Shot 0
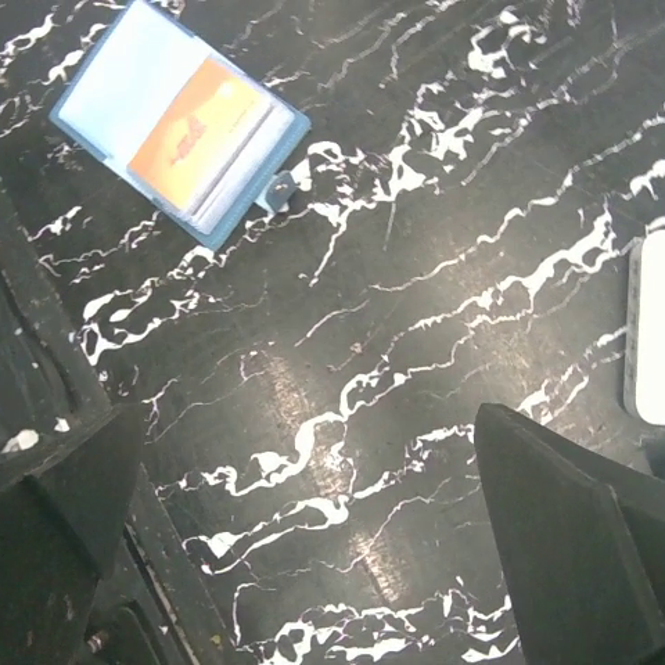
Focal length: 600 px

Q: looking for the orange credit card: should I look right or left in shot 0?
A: left
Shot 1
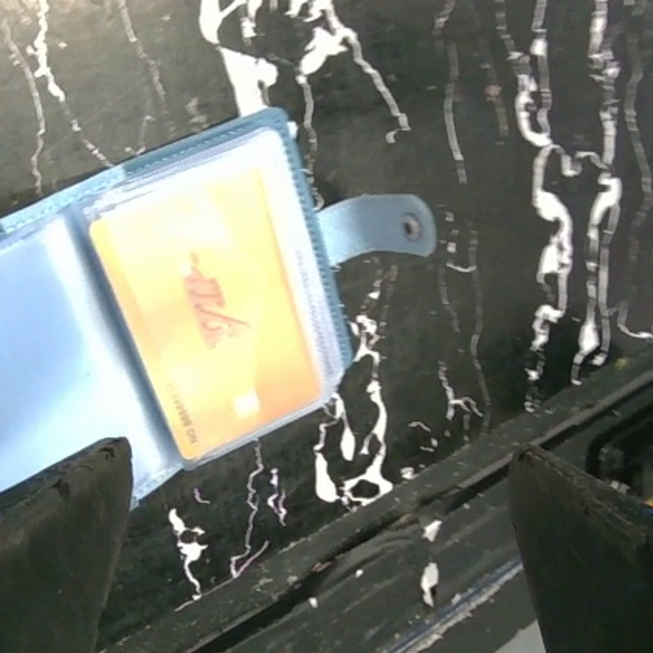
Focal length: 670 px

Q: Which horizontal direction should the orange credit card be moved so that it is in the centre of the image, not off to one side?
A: right
